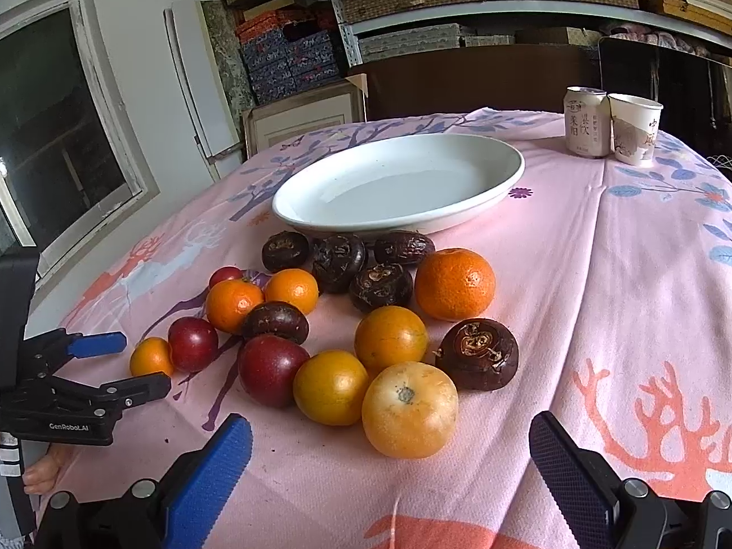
1. Measured horizontally, which is nearer the right border of the photo: the paper cup seen at [635, 129] or the pale orange fruit seen at [410, 411]?
The paper cup.
2. If the camera may only move in a straight line, which of the pale orange fruit seen at [410, 411] or the drink can seen at [587, 121] is the longer trip to bump?
The drink can.
3. To approach the small orange seen at [152, 357] from the side away from the paper cup seen at [635, 129], do I come in from the left or right, in the camera view?
Left.
4. If I want to set a napkin beside the drink can seen at [587, 121] on the side facing the small orange seen at [152, 357], which side of the drink can seen at [587, 121] is that in the image, right or left?
Left.
5. Suppose a haze effect is added that grows stronger toward the bottom of the picture; which of the small orange seen at [152, 357] or the paper cup seen at [635, 129] looks hazier?
The small orange.
6. If a banner gradually covered the image from the top down, which of the drink can seen at [587, 121] or the small orange seen at [152, 357] would be hidden first?
The drink can.
